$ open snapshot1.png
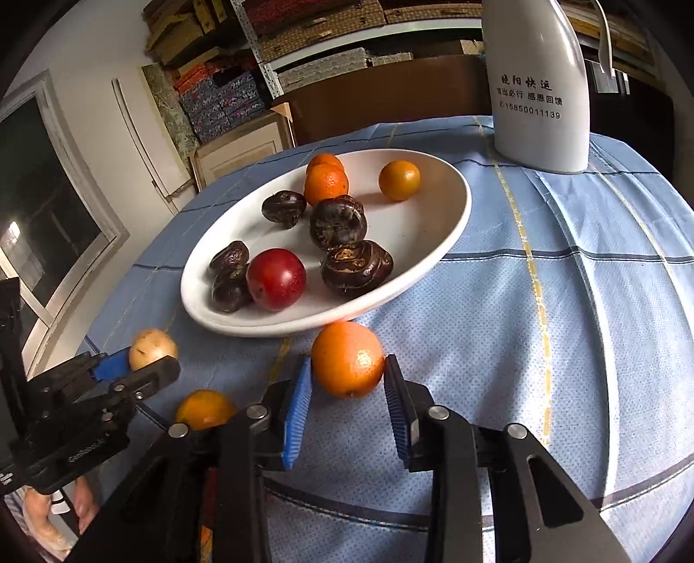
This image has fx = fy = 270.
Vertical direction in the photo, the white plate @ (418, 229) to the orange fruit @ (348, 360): down.
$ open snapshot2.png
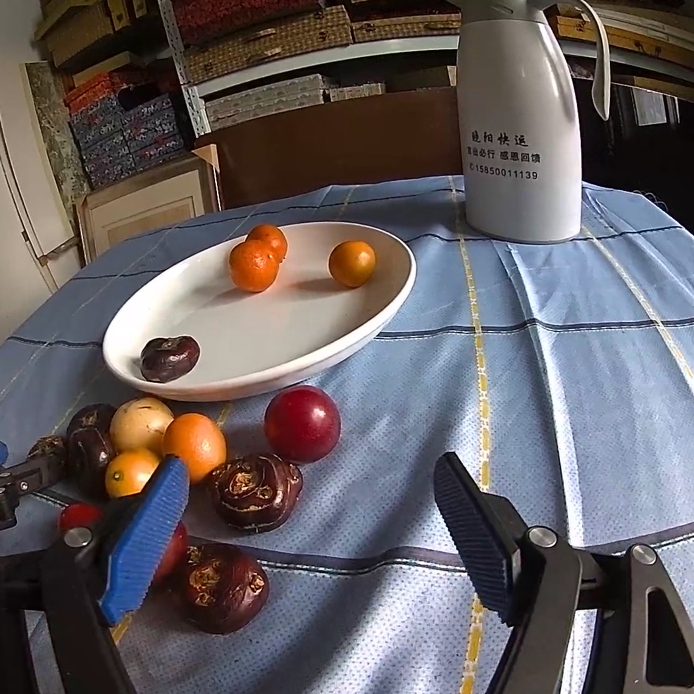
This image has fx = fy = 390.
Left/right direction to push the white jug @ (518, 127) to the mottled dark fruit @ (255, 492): left.
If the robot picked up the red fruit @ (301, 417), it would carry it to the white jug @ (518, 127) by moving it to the right in the frame.
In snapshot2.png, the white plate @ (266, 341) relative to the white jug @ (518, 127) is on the left.
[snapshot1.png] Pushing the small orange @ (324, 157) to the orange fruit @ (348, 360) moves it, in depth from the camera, closer
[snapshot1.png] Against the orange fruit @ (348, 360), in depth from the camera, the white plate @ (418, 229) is farther.
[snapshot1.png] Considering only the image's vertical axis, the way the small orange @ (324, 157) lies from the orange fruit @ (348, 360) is up.
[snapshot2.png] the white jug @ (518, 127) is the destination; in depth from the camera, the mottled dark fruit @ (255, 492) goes farther
